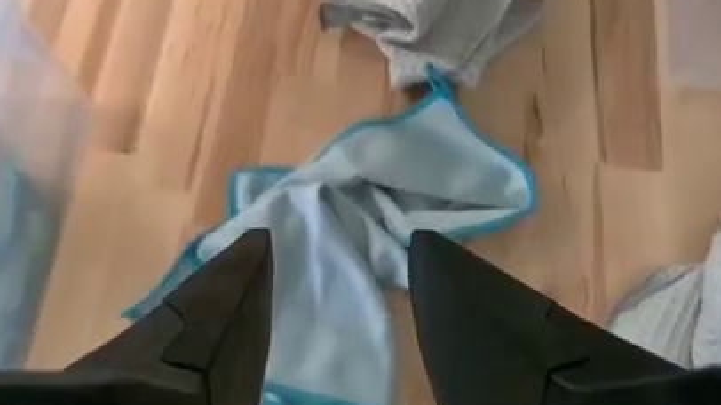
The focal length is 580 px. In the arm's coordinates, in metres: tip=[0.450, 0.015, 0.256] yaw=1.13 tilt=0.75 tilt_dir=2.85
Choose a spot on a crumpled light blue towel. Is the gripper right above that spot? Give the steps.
Crumpled light blue towel: at (343, 219)
Where the gripper would land: (371, 351)
Offset right in the picture ≈ -0.012 m
Offset up in the picture ≈ 0.074 m
Picture right, in the arm's axes = (cos(yaw), sin(yaw)) = (cos(1.13), sin(1.13)) = (0.427, 0.904)
Picture up, in the arm's axes = (-sin(yaw), cos(yaw)) = (-0.904, 0.427)
Move = offset right × picture right + offset up × picture up = -0.012 × (0.427, 0.904) + 0.074 × (-0.904, 0.427) = (-0.072, 0.021) m
New position = tip + move = (0.450, 0.015) + (-0.072, 0.021) = (0.378, 0.036) m
Length of the move = √((-0.072)² + 0.021²) = 0.075 m
Lined up (within 0.02 m)? 0.075 ≥ 0.02, so no
